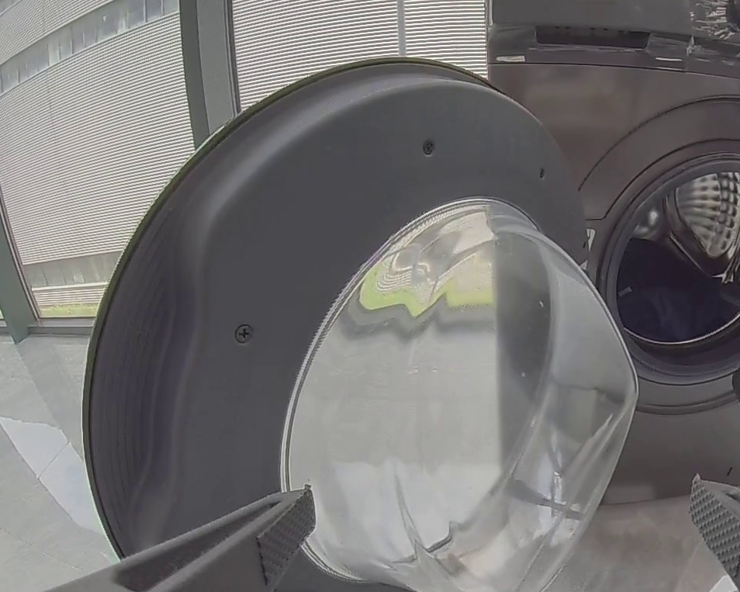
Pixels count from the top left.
1. Find the depth of the surface at 261,62.
a) 176.4 cm
b) 115.8 cm
b
2. Is it the surface at 613,358 or the surface at 350,396 that's closer to the camera?
a) the surface at 350,396
b) the surface at 613,358
a
3. From the camera's point of view, is the surface at 675,514 more than 30 cm away?
a) No
b) Yes
b
4. Which would the camera see as farther away: the surface at 509,77 or the surface at 453,122?
a) the surface at 453,122
b) the surface at 509,77
b
5. How far do you reckon the surface at 261,62 is from the surface at 453,122?
a) 61.8 cm
b) 119.5 cm
b
6. Guess how far the surface at 323,277 is from the lens.
a) 33.6 cm
b) 18.5 cm
b
